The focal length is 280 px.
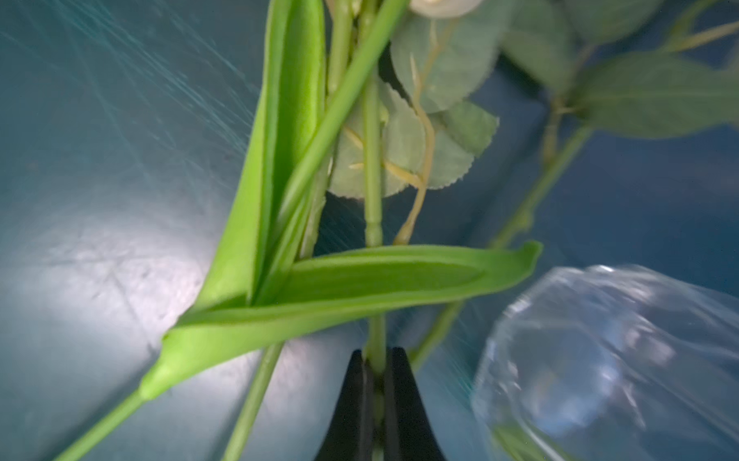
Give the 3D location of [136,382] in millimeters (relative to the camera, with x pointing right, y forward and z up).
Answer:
(-83, 100, -51)

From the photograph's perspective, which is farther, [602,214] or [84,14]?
[602,214]

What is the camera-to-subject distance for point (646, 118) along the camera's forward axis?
91mm

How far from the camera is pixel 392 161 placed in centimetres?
9.6

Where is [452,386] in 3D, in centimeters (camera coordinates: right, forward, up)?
(3.8, 13.1, -6.6)

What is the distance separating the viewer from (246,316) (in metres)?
0.07

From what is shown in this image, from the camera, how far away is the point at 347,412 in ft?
0.23

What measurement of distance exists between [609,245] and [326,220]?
0.13 meters

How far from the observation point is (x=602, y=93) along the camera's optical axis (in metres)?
0.10

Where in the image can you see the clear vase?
(612,363)

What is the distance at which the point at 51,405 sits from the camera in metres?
0.10

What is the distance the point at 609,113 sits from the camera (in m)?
0.10

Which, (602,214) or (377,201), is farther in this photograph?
(602,214)

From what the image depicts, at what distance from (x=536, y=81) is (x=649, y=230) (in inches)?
3.69

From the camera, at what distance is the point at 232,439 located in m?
0.11

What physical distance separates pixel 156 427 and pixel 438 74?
0.15 m

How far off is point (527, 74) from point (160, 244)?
0.15m
